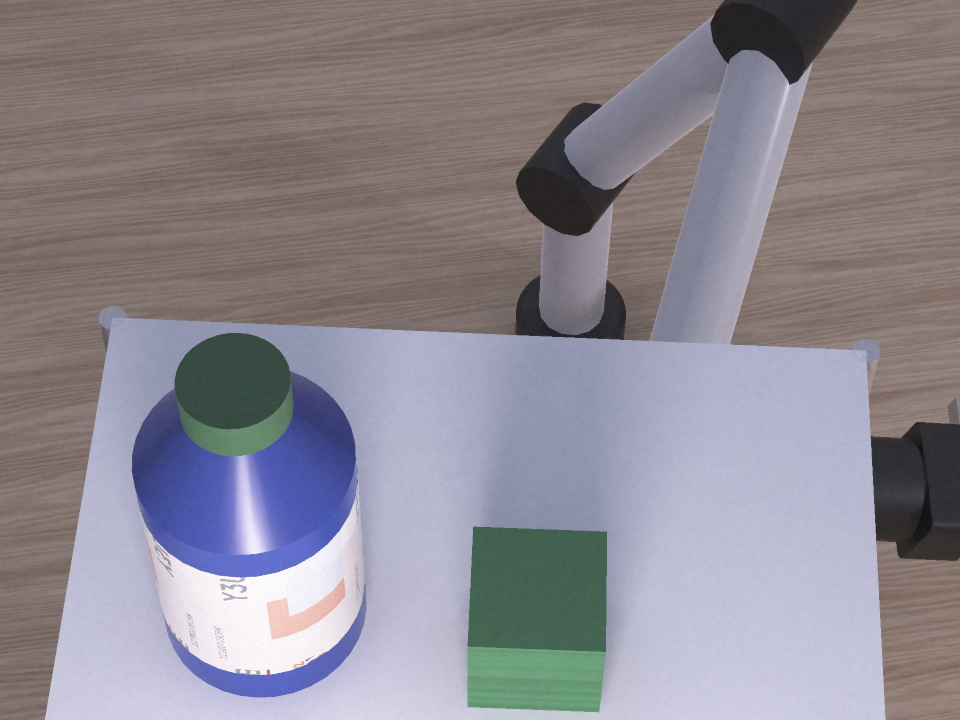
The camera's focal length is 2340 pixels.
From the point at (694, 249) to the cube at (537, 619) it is 543 millimetres.
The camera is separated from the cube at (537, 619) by 662 millimetres.
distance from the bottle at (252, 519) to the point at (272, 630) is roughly 53 millimetres
